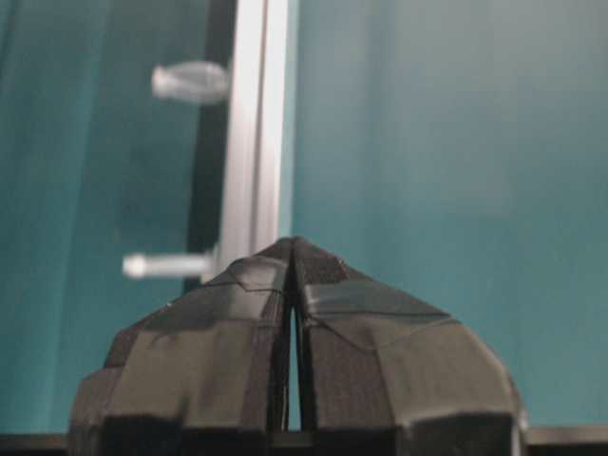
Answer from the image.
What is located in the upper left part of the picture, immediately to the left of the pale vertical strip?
It is a pale, rounded, elongated piece that resembles a knob or handle.

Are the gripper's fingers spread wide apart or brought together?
The gripper's fingers are brought together, with their tips touching or nearly touching.

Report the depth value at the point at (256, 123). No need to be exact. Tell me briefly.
The point at (256, 123) is at a depth of 340 mm.

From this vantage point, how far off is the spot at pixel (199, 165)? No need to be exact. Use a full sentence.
The spot at pixel (199, 165) lies at roughly 388 mm from the camera.

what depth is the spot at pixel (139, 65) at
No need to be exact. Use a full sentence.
In camera coordinates, the spot at pixel (139, 65) has a depth of 406 mm.

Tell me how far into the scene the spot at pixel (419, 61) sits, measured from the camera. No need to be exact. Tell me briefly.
The spot at pixel (419, 61) sits 428 mm from the camera.

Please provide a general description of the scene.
The view shows smooth teal surfaces behind a pair of dark gripper fingers. A pale vertical strip with a dark band beside it runs between the teal areas, and two pale, handle-like pieces project to its left. The background is somewhat blurred.

